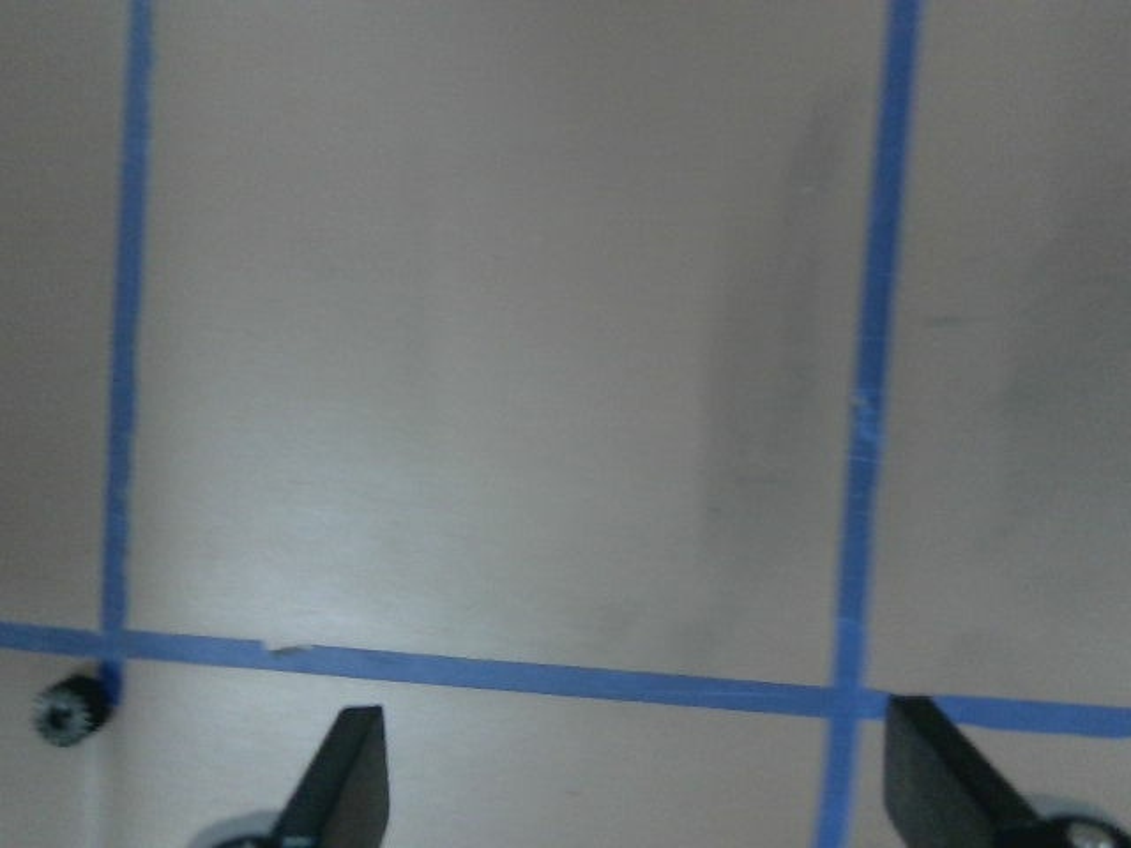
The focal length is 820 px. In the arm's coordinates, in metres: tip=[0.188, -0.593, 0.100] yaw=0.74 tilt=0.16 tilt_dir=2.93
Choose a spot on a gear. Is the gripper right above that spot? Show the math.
Gear: pixel (73, 707)
Where the gripper would land: (639, 610)
Error right in the picture ≈ -0.190 m
Error up in the picture ≈ -0.031 m
Picture right, in the arm's axes = (cos(yaw), sin(yaw)) = (cos(0.74), sin(0.74)) = (0.738, 0.674)
Picture up, in the arm's axes = (-sin(yaw), cos(yaw)) = (-0.674, 0.738)
Move = error right × picture right + error up × picture up = -0.190 × (0.738, 0.674) + (-0.031) × (-0.674, 0.738) = (-0.119, -0.151) m
Target = tip + move = (0.188, -0.593) + (-0.119, -0.151) = (0.069, -0.744) m
Length of the move = √((-0.119)² + (-0.151)²) = 0.192 m
Lined up (within 0.02 m)? 0.192 ≥ 0.02, so no
